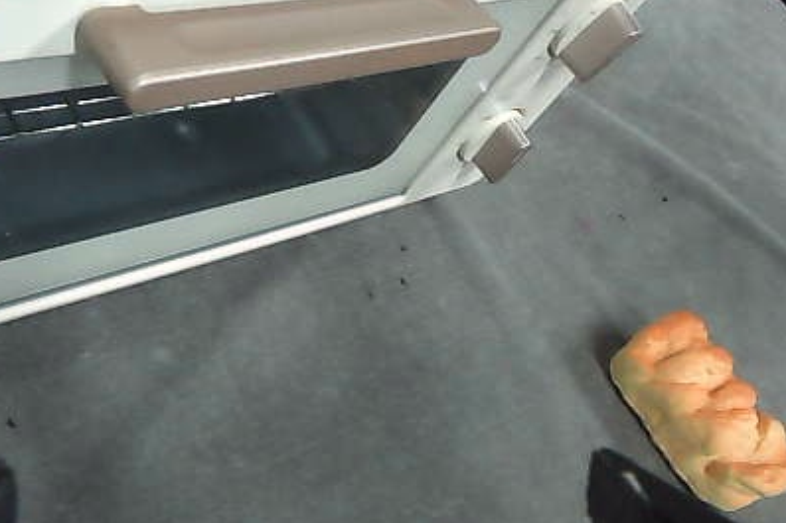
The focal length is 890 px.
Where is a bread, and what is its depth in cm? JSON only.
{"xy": [727, 447], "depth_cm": 45.1}
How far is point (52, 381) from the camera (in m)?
0.367
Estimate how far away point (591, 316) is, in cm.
52.5
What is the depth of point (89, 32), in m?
0.221
